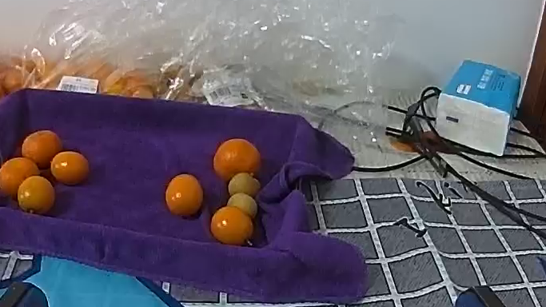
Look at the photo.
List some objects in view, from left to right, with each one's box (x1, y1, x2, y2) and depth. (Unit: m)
1. orange fruit: [17, 174, 55, 213]; 0.390 m
2. orange fruit: [21, 130, 62, 168]; 0.446 m
3. orange fruit: [50, 151, 90, 185]; 0.429 m
4. orange fruit: [165, 173, 204, 217]; 0.404 m
5. orange fruit: [210, 206, 254, 245]; 0.375 m
6. orange fruit: [213, 138, 261, 181]; 0.437 m
7. small yellow-green fruit: [228, 173, 261, 197]; 0.422 m

